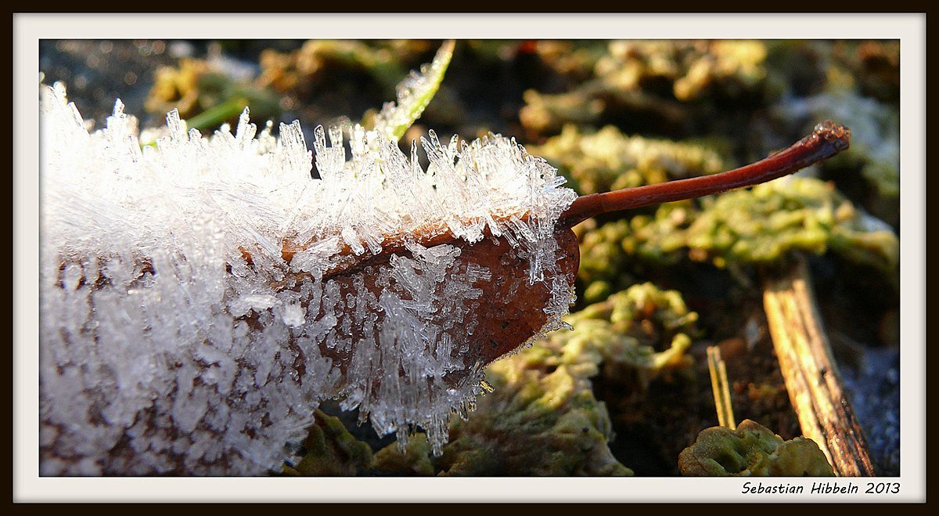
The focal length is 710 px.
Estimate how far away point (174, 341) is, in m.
0.04
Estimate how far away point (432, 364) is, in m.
0.04
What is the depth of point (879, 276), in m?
0.07
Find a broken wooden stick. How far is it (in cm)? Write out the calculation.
Pixel: (814, 373)
Endpoints: (778, 279), (851, 474)
Size in pixels = √((851 − 778)² + (474 − 279)²) = 208 px
Physical size ≈ 1.6 cm
Distance from the camera = focal length × physical size / size in pixels = 710 × 1.6 / 208 = 5.5 cm
